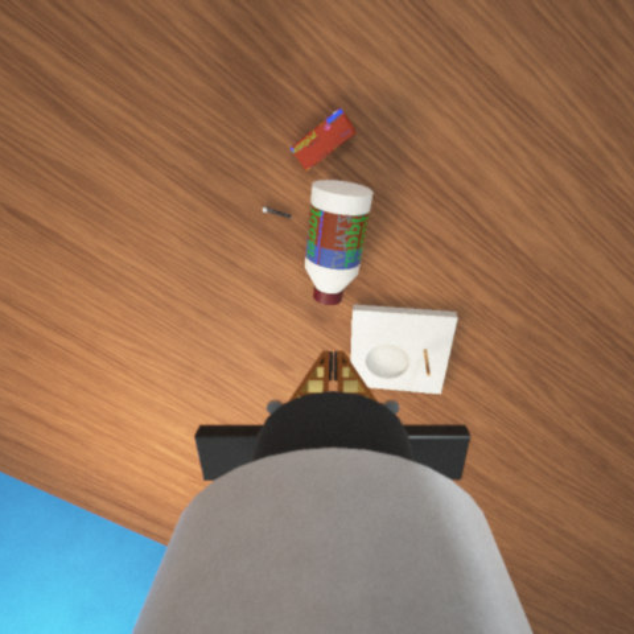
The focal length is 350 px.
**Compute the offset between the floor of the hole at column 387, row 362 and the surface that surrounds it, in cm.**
0.9

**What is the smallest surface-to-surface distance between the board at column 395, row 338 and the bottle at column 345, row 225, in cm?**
2.4

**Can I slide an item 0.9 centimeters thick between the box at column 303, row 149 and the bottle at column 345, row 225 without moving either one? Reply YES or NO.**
YES

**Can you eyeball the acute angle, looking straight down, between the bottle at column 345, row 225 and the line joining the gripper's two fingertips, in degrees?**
83

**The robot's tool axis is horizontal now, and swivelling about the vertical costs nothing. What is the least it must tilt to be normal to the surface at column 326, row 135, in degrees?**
90

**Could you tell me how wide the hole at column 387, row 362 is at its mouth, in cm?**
5.1

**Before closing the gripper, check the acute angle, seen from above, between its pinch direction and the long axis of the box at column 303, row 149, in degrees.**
35

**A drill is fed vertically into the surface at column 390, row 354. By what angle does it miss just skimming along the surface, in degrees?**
90

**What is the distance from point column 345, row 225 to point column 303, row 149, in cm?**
7.7

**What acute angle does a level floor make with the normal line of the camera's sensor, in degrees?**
57

